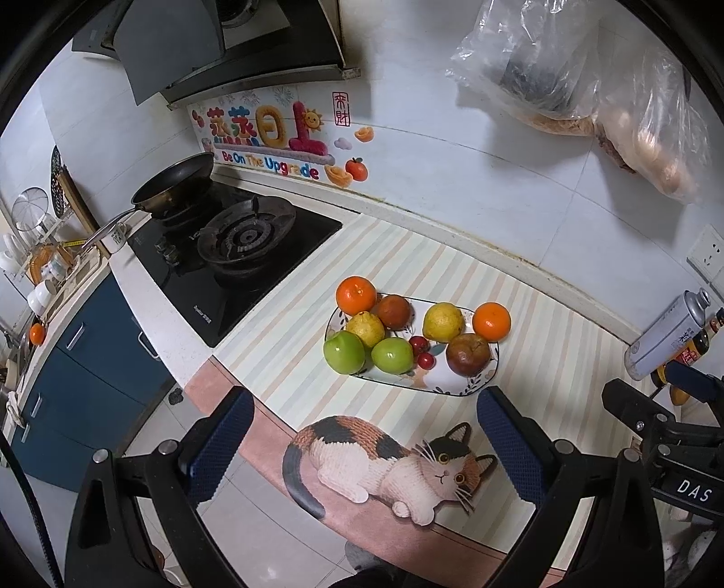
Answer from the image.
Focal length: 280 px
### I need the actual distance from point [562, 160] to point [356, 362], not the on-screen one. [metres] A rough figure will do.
Approx. 0.45 m

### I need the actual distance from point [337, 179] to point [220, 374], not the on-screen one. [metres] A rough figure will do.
Approx. 0.52 m

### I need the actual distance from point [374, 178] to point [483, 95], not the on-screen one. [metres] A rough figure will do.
Approx. 0.31 m

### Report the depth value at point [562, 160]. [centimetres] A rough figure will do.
Approx. 30 cm

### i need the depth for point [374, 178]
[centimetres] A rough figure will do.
Approx. 57 cm

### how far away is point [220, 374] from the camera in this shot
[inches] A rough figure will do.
Approx. 17 in

